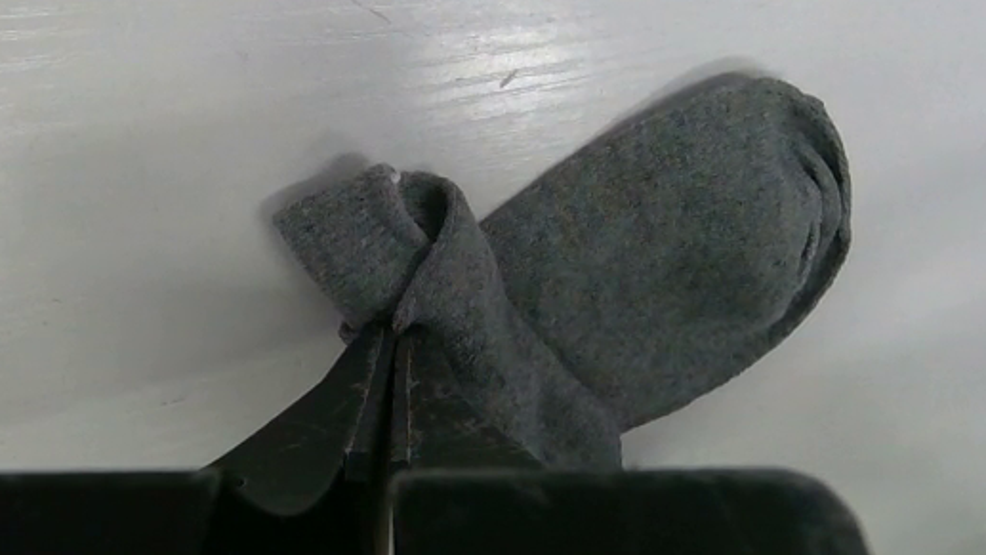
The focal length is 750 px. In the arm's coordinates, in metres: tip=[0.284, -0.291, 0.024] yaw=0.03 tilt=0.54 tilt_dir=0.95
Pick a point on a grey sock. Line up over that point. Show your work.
Grey sock: pixel (636, 279)
Going straight down, the gripper lands at: (379, 307)
Offset right in the picture ≈ 0.061 m
Offset up in the picture ≈ -0.003 m
Picture right, in the arm's axes = (cos(yaw), sin(yaw)) = (cos(0.03), sin(0.03)) = (1.000, 0.030)
Picture up, in the arm's axes = (-sin(yaw), cos(yaw)) = (-0.030, 1.000)
Move = offset right * picture right + offset up * picture up = 0.061 * (1.000, 0.030) + (-0.003) * (-0.030, 1.000) = (0.061, -0.001) m
Target = tip + move = (0.284, -0.291) + (0.061, -0.001) = (0.345, -0.292) m
Distance to move = sqrt(0.061^2 + (-0.001)^2) = 0.061 m
Lined up before the move (within 0.02 m)? 0.061 >= 0.02, so no
